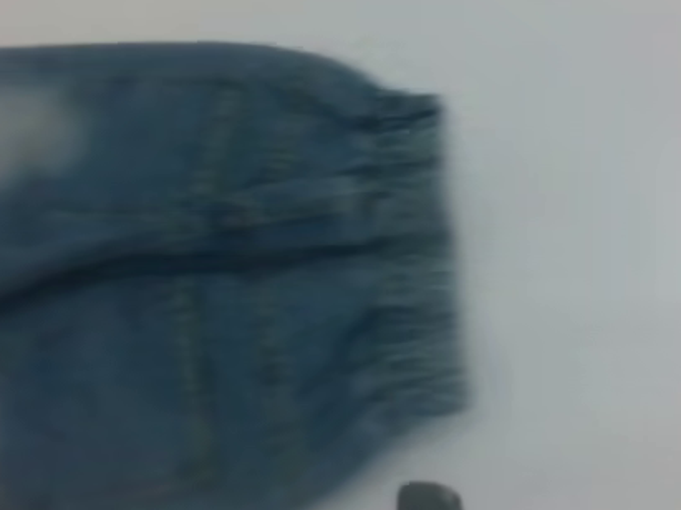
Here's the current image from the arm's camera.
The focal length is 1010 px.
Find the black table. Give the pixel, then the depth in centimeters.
I can't see the black table here.
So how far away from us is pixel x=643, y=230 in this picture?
51.5 cm
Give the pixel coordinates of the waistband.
x=415, y=257
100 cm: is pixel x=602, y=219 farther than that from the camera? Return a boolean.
false
